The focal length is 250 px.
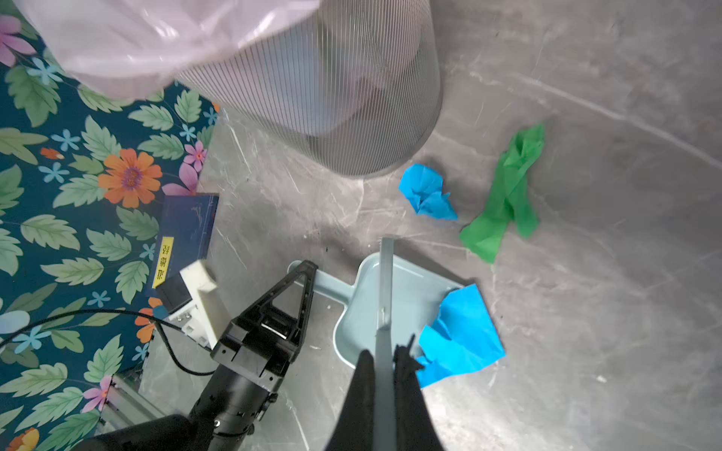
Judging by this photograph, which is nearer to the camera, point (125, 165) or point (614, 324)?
point (614, 324)

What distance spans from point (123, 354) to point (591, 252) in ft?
2.58

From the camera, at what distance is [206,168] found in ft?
1.70

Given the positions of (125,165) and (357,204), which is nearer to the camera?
(357,204)

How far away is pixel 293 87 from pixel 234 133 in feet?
1.27

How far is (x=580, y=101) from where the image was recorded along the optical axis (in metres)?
0.27

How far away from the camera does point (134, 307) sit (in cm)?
51.1

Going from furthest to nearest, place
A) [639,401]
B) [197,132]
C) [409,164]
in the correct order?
[197,132] > [409,164] > [639,401]

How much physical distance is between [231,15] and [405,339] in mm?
297

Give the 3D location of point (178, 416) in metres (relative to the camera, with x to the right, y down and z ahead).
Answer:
(-0.169, 0.157, 0.214)

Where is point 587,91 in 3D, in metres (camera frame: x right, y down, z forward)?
(0.225, -0.128, 0.273)

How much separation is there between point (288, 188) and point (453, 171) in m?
0.26

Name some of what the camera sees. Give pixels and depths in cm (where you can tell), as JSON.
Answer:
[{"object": "green scrap", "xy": [508, 195], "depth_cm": 24.9}, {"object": "large blue paper scrap", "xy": [461, 335], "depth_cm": 26.0}, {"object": "smaller blue scrap", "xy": [426, 192], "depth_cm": 30.7}, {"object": "brush handle", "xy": [386, 297]}]

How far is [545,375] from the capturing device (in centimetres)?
23.5

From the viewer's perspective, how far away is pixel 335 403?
30.8 centimetres

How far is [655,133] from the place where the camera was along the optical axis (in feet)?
0.79

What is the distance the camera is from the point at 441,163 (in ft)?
1.05

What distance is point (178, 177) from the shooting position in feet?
1.83
